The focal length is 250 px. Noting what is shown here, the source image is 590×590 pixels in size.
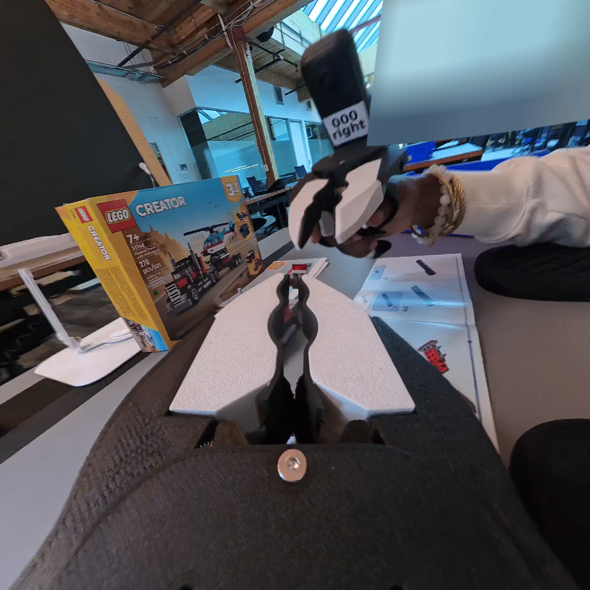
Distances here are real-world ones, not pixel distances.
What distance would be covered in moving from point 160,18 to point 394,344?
19.909 feet

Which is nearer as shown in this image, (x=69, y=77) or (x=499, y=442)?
(x=499, y=442)

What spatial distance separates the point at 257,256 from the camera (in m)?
0.502

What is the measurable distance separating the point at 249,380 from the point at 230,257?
38.1 centimetres

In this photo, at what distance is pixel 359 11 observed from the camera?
16.279 feet

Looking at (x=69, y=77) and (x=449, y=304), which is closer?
(x=449, y=304)

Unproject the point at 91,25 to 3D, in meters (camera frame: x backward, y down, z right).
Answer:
(-3.286, -3.584, -2.707)

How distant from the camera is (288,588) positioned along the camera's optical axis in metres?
0.036

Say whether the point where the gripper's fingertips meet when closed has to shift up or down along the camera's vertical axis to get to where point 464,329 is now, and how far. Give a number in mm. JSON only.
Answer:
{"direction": "down", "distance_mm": 42}

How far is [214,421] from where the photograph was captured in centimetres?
6.2

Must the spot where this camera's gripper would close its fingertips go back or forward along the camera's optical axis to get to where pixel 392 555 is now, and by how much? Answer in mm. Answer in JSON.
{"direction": "back", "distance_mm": 105}

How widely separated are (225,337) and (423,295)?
0.926ft

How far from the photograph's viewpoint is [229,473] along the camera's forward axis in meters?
0.048

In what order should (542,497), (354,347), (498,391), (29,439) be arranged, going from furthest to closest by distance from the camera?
(29,439) > (498,391) > (542,497) > (354,347)

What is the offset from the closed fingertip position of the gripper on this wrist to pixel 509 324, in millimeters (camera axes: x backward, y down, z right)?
(-83, 37, 197)

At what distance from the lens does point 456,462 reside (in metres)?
0.053

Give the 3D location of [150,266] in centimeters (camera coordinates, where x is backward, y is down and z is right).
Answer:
(-30.1, -3.5, -17.6)

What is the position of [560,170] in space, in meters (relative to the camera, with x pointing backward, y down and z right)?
(-0.256, -0.128, 0.274)

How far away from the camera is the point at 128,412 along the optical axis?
2.48 inches

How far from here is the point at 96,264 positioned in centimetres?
27.8

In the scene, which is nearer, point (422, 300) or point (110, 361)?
point (422, 300)

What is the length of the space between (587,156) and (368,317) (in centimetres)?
35.4

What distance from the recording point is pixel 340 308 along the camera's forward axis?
0.099 m

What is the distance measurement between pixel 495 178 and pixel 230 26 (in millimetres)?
5352

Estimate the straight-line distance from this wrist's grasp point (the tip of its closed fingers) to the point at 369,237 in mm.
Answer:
138

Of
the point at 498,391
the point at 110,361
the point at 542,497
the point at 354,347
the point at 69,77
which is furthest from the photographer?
the point at 69,77

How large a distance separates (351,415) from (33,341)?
1.679 m
